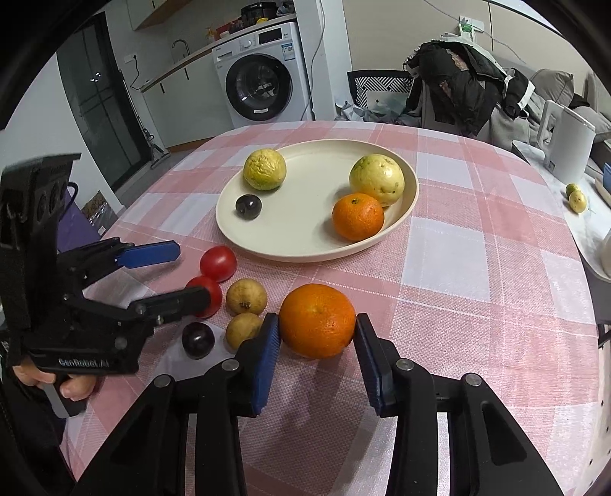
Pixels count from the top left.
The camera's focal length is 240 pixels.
From the camera, how far is pixel 477,232 (cm)?
Answer: 18.1 cm
Checking: how far is pixel 178,361 from my camera right now (cm)?
Answer: 14.6 cm
nearer the camera? pixel 274,238 or pixel 337,355
Answer: pixel 337,355
